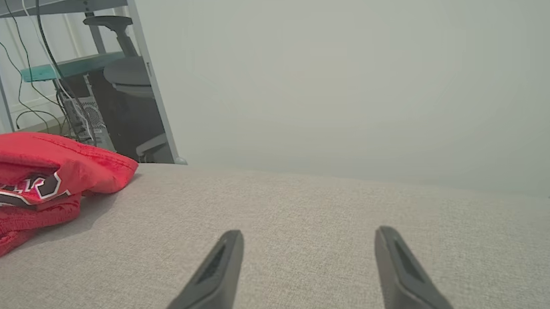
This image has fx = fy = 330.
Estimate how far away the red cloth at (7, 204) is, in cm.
37.0
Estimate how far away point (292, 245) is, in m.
0.318
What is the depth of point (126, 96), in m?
1.172
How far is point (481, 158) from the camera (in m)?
0.628
